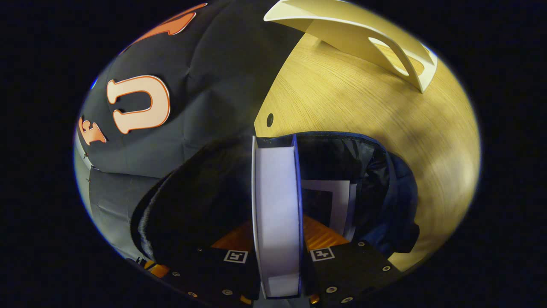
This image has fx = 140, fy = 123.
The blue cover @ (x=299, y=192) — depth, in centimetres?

The depth is 10.3 cm.

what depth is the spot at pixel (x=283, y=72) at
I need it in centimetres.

36.5 cm from the camera.

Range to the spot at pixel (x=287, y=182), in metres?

Estimated at 0.108 m.

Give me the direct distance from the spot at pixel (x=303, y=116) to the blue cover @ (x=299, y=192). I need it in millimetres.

The distance is about 261 mm.

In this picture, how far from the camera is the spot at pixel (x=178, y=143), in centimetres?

Close to 47.4 cm.

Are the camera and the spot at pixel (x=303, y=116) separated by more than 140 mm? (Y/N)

Y

